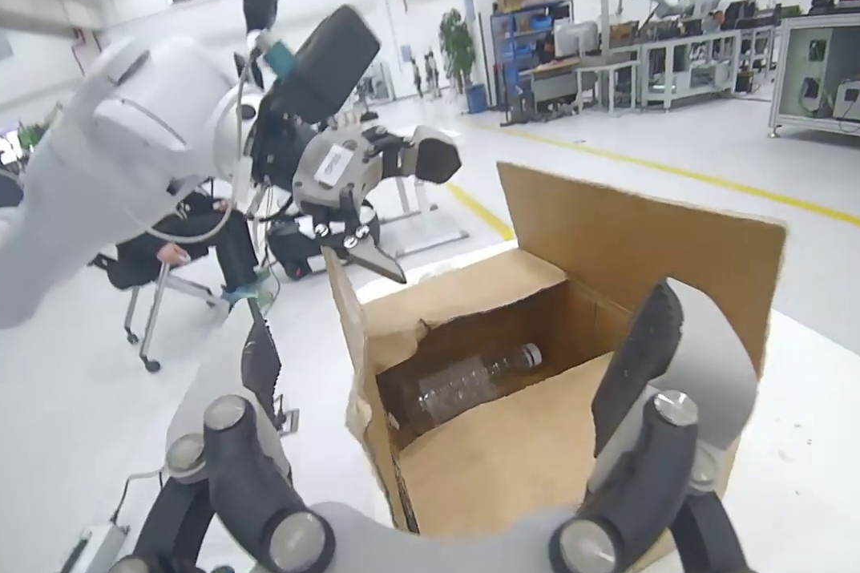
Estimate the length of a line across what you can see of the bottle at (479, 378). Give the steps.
Real size ≈ 18.1 cm
Endpoints: (407, 413), (539, 350)
Size in the image = √((539 - 407)² + (413 - 350)²) = 146 px
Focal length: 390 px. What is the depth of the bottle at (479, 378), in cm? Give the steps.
Depth = focal length × real size / size in the image = 390 × 18.1 / 146 = 48.3 cm
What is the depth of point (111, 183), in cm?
32.4
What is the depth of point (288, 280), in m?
2.416
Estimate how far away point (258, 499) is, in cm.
6.6
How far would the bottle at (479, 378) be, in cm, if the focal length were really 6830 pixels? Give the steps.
Depth = focal length × real size / size in the image = 6830 × 18.1 / 146 = 846.7 cm
